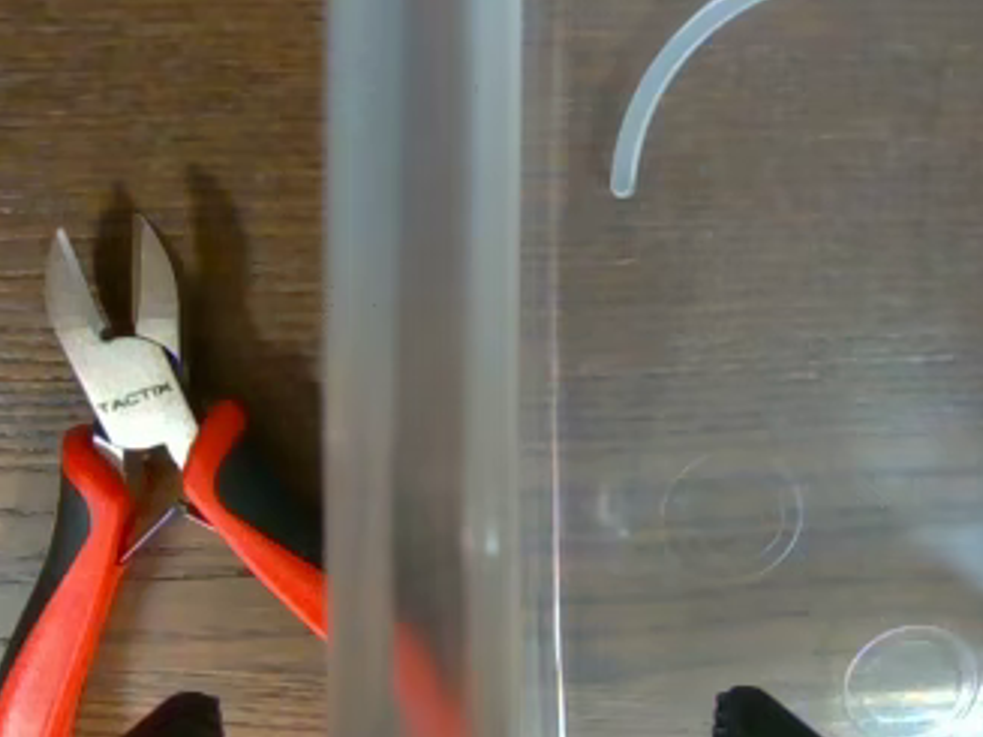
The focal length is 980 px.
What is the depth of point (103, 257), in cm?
13.5
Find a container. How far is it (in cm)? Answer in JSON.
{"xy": [909, 425], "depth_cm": 13.9}
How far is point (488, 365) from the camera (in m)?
0.140
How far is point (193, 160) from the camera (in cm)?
13.1
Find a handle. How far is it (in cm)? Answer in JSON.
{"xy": [61, 624], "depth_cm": 13.7}
